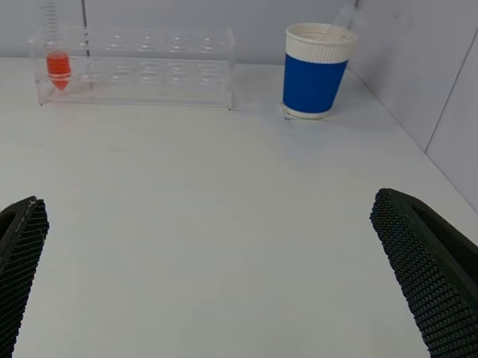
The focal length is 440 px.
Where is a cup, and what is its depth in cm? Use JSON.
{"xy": [316, 53], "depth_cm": 45.4}
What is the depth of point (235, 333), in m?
0.266
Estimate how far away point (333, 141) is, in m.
0.469
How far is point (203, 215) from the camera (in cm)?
35.8
